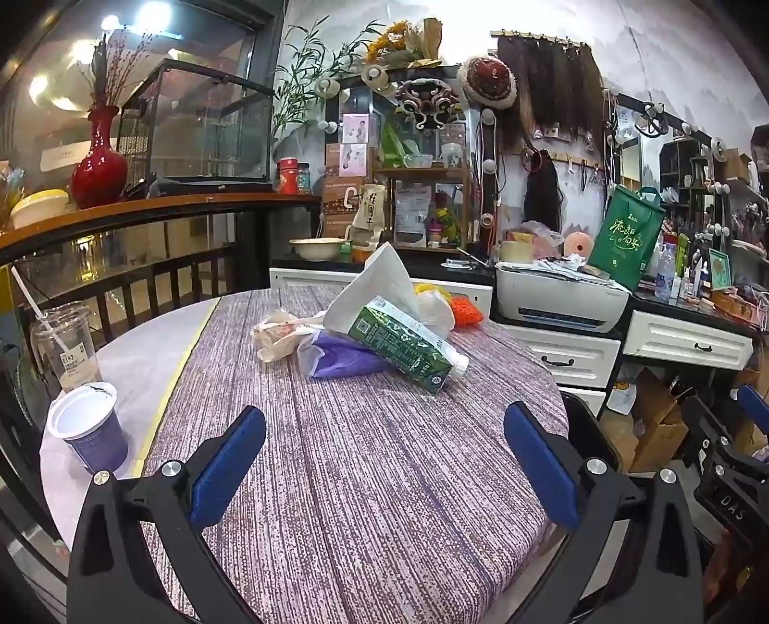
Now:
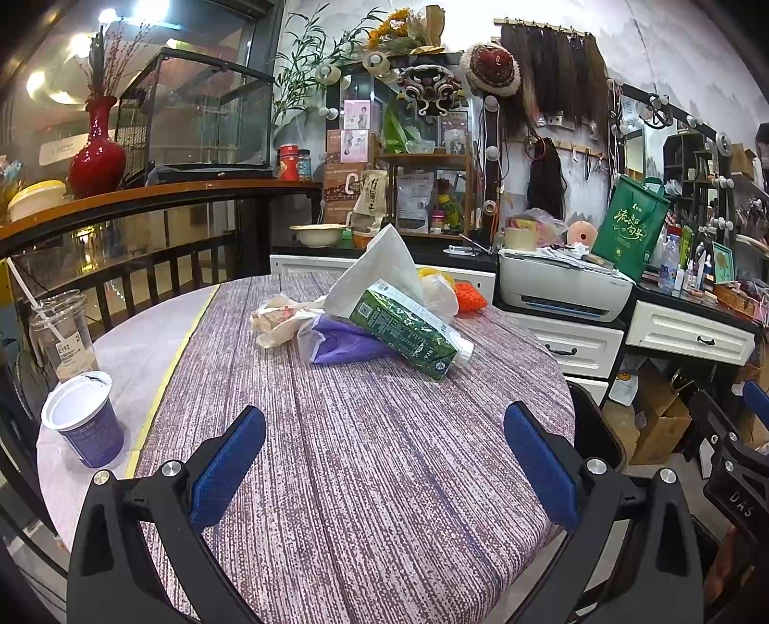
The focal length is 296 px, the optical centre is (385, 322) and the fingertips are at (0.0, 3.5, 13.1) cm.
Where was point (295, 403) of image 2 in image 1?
[295, 416]
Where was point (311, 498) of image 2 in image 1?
[311, 506]
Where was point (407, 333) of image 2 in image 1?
[404, 348]
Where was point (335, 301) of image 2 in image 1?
[334, 317]
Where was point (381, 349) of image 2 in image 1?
[379, 364]
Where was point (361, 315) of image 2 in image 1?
[359, 331]
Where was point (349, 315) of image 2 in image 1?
[347, 331]
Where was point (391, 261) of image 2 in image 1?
[388, 279]
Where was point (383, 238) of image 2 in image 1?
[380, 256]
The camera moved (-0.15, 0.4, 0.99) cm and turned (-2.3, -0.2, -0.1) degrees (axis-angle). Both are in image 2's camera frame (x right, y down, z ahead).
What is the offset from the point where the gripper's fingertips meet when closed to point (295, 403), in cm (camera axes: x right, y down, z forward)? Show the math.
Match in image 1: (295, 416)
Lens distortion: small
Without the rotation = (295, 416) rotated by (2.3, 0.2, 0.1) degrees = (297, 403)
Parallax in x = 297 − 295 = 2 px, too small to triangulate
Depth by eye ≈ 27.1 cm
Right of the camera ≈ -8.8 cm
Down from the camera ≈ 7.9 cm
Offset = (right, down, depth) − fingertips = (-8.8, 7.9, 27.1) − (0.0, 3.5, 13.1) = (-8.8, 4.4, 14.0) cm
Between the fingers? no
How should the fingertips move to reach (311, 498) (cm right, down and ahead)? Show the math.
Match in image 1: (311, 506)
Lens distortion: too large to triangulate
Depth by eye ≈ 17.3 cm
Right of the camera ≈ -5.1 cm
Down from the camera ≈ 12.1 cm
Offset = (right, down, depth) − fingertips = (-5.1, 12.1, 17.3) − (0.0, 3.5, 13.1) = (-5.1, 8.6, 4.2) cm
Between the fingers? no
